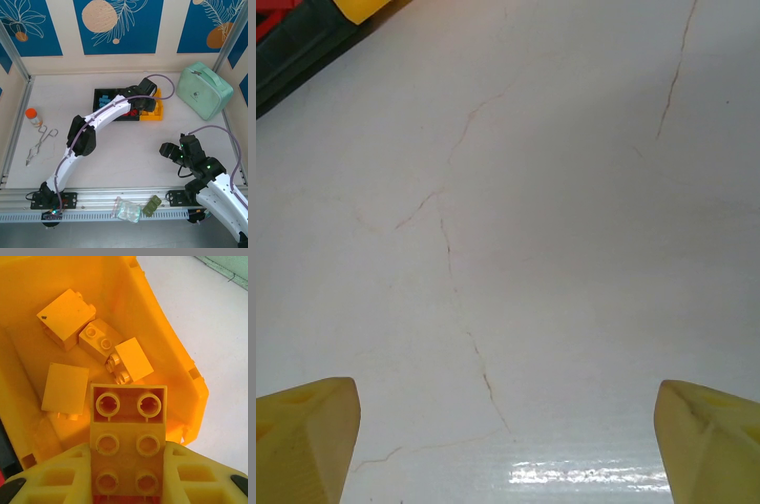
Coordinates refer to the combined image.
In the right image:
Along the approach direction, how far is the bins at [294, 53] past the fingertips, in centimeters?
22.5 cm
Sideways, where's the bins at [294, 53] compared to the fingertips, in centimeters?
Left: 13.8 cm
